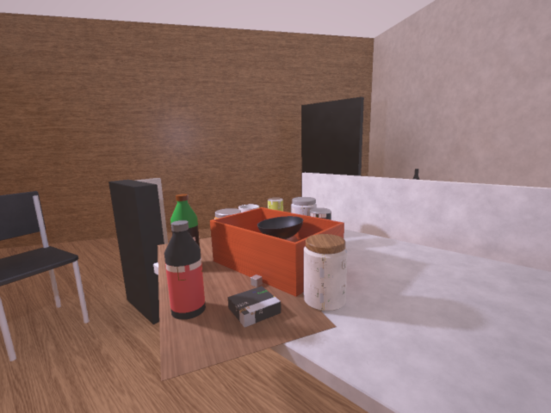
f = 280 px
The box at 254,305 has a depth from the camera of 53.3cm.
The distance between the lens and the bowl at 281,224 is 80.8cm.
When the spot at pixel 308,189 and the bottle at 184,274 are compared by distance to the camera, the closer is the bottle at 184,274.
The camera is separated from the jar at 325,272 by 53.1cm.
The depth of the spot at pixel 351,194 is 110.8cm.
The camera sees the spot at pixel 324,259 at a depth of 52.6cm.
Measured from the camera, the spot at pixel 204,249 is 90.5cm away.
